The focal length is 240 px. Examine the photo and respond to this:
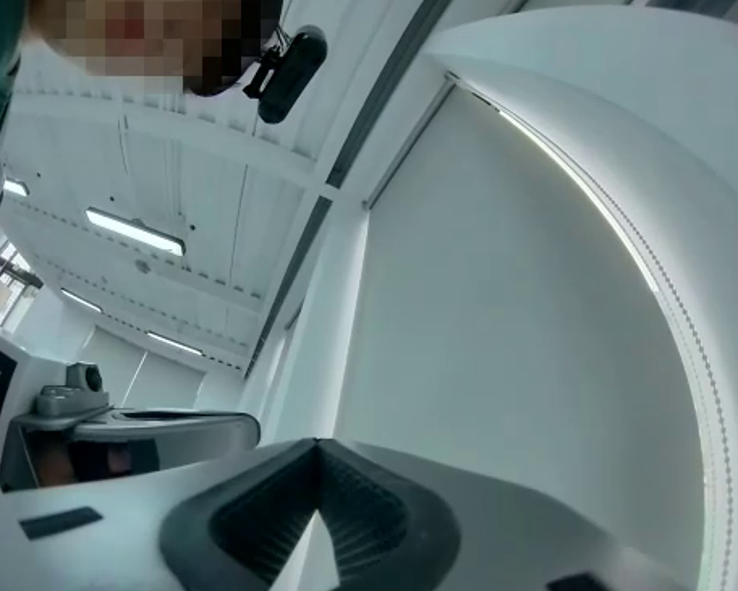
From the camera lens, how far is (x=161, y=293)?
274.3 centimetres

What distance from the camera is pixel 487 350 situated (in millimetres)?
338

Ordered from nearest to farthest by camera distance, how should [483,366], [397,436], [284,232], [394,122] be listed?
[483,366]
[397,436]
[394,122]
[284,232]

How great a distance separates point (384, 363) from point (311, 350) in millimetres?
305

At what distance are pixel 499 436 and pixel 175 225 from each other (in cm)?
273.1

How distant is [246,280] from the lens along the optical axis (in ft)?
8.21

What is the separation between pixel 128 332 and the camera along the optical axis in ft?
11.30

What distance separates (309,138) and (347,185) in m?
0.43

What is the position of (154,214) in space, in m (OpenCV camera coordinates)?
(-2.021, -0.840, 1.762)

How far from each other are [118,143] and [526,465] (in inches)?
106.42

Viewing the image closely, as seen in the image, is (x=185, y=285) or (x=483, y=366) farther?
(x=185, y=285)

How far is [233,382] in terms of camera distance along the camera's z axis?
4251 mm

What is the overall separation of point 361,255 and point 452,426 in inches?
33.63

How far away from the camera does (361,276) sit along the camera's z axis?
3.319ft

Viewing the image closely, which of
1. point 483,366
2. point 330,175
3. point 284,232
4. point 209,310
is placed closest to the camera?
point 483,366

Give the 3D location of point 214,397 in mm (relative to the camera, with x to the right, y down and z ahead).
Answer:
(-2999, 2019, 3951)

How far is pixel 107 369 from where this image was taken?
10.178 feet

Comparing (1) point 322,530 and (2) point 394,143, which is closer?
(1) point 322,530

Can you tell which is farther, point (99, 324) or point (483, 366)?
point (99, 324)

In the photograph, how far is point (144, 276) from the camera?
2.44 meters

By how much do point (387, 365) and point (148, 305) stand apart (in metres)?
4.43

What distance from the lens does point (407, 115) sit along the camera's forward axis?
98.1 cm

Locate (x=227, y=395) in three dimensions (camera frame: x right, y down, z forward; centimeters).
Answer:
(-276.7, 200.3, 408.0)
